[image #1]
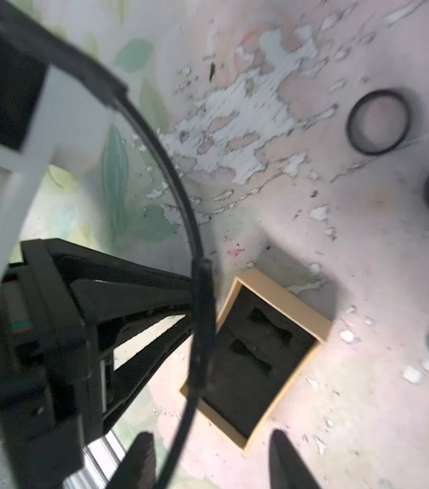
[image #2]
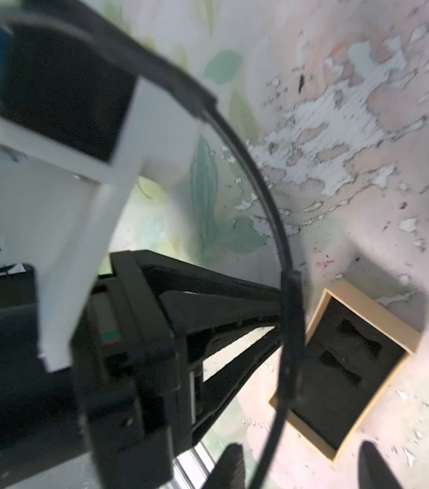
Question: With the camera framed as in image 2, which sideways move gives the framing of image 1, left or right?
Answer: right

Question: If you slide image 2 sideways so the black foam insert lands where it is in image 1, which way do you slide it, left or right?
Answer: left

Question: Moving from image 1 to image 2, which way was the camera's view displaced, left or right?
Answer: left

